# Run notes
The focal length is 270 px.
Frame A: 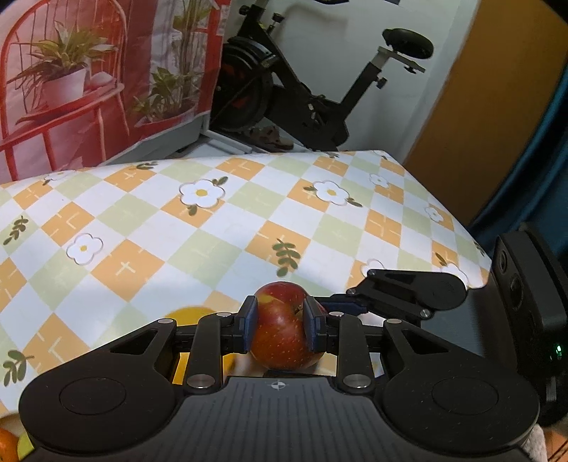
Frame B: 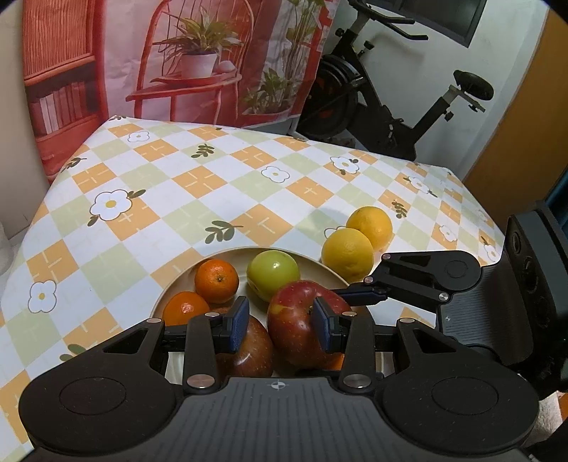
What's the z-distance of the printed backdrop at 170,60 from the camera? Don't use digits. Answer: Fifty-nine centimetres.
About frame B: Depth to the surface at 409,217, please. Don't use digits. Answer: Forty centimetres.
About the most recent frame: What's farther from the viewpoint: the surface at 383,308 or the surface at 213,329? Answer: The surface at 383,308.
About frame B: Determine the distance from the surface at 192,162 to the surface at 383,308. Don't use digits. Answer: Thirty-two centimetres.
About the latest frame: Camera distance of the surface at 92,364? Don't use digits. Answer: Six centimetres.
